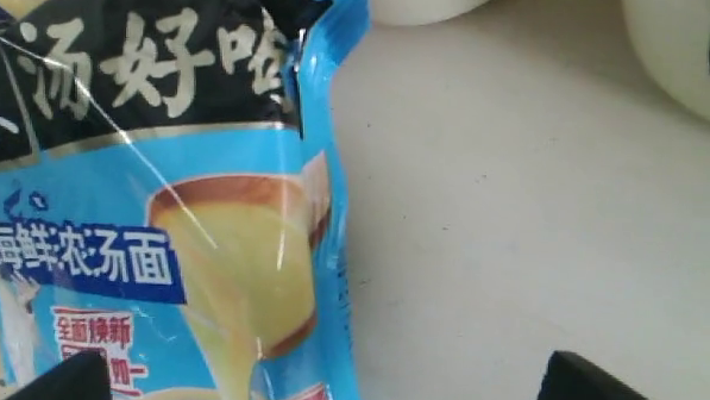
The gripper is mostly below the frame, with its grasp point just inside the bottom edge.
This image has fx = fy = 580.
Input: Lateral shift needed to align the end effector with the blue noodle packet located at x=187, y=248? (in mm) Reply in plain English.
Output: Roughly 34 millimeters left.
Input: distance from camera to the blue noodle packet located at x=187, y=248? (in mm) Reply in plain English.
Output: It's 147 millimeters away.
